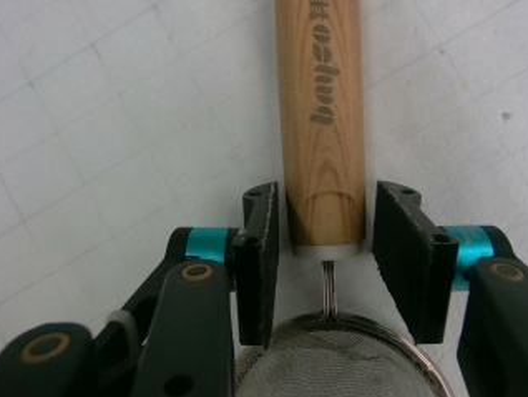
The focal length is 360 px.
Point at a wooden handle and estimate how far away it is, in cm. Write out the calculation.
Pixel: (317, 37)
Endpoints: (282, 131), (361, 128)
Span in pixels = √((361 - 282)² + (131 - 128)²) = 79 px
Actual span ≈ 1.9 cm
Distance from the camera = focal length · actual span / span in pixels = 360 · 1.9 / 79 = 8.7 cm
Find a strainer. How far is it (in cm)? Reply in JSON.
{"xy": [336, 356], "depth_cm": 9.1}
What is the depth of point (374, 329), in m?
0.09
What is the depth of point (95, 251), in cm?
11.1
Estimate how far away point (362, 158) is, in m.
0.09
